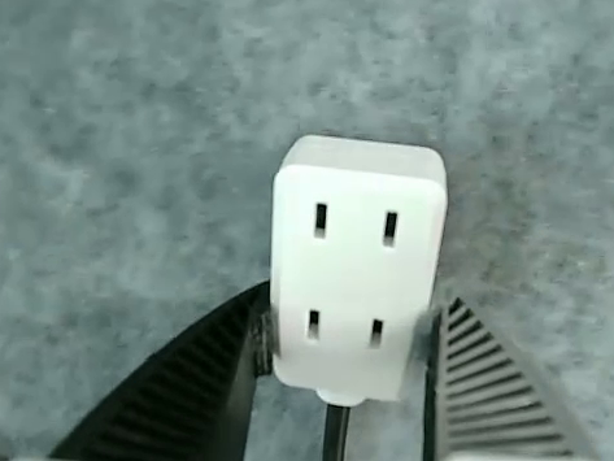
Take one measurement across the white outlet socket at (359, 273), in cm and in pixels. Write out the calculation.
True span: about 3.0 cm
Opposite edges: (272, 264), (433, 281)
Span in pixels = sqrt((433 - 272)^2 + (281 - 264)^2) = 162 px
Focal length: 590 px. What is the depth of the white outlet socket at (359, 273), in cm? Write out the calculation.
Distance from the camera = focal length * true span / span in pixels = 590 * 3.0 / 162 = 10.9 cm
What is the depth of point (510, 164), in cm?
11.5
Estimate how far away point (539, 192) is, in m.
0.12
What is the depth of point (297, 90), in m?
0.11
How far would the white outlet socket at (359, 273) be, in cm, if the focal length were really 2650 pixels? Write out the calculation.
Distance from the camera = focal length * true span / span in pixels = 2650 * 3.0 / 162 = 49.1 cm
